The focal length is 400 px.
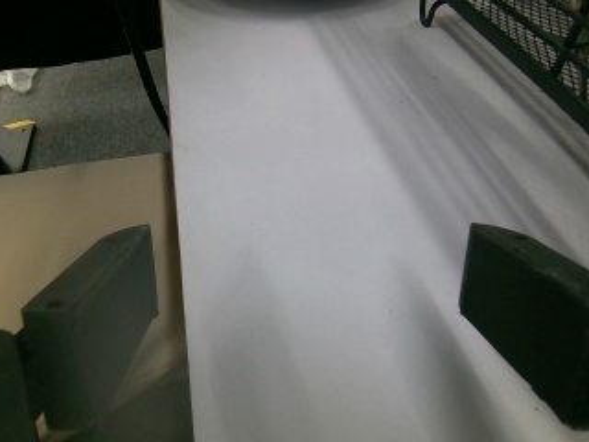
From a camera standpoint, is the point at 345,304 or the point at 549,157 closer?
the point at 345,304

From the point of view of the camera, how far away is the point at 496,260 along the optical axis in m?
0.086

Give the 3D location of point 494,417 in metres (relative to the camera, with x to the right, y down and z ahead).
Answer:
(0.049, 0.048, 0.100)

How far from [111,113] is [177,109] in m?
1.290

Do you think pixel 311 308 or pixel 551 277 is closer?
pixel 551 277

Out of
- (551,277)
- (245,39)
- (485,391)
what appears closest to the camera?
(551,277)

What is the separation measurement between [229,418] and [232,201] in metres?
0.074

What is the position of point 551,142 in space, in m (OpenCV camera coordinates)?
(0.095, -0.029, 0.153)

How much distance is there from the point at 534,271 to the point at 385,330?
0.156 feet

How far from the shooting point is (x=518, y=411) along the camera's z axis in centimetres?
10.0

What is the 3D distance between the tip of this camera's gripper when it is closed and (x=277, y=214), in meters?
0.032

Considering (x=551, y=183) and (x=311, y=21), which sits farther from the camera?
(x=311, y=21)

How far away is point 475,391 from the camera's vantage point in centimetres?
10.4

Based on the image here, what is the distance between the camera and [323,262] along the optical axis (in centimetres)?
12.9

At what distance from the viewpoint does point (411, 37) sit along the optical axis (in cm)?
20.4

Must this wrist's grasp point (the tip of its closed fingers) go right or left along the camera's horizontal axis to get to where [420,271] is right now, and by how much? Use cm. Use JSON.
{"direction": "right", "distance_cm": 3.6}

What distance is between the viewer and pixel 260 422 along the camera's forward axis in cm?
10.2

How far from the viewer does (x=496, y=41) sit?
147mm

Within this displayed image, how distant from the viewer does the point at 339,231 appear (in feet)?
0.448

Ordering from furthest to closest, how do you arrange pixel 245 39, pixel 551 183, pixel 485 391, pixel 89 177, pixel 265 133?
1. pixel 89 177
2. pixel 245 39
3. pixel 265 133
4. pixel 551 183
5. pixel 485 391

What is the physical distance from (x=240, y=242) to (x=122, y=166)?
204 millimetres

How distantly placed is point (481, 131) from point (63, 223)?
0.772 ft

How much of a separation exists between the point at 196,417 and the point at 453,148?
0.421 ft

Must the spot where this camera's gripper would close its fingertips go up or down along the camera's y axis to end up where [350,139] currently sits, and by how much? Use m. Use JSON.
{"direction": "up", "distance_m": 0.039}

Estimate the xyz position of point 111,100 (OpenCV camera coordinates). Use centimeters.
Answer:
(-63.6, -41.9, 134.8)

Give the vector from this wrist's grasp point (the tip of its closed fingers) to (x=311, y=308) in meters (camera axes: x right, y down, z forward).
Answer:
(0.003, 0.020, 0.007)

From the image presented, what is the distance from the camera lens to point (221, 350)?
0.375 ft
